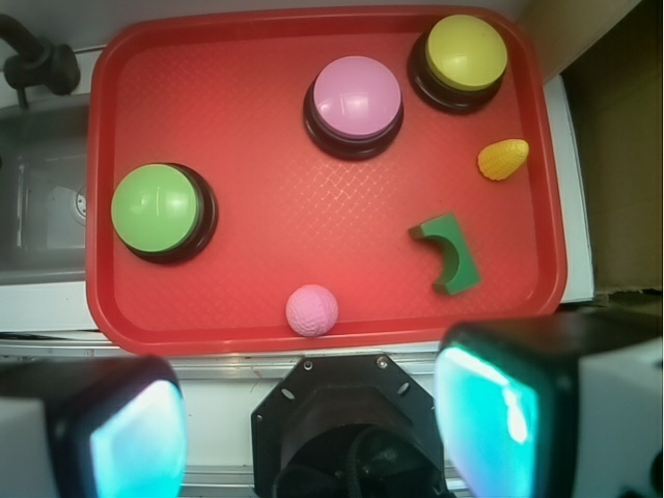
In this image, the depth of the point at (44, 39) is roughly 270 millimetres.
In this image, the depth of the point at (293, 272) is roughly 293 millimetres.
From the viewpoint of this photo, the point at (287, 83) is 306 millimetres away.
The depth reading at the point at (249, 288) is 291 millimetres.
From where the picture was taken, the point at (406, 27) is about 309 millimetres away.
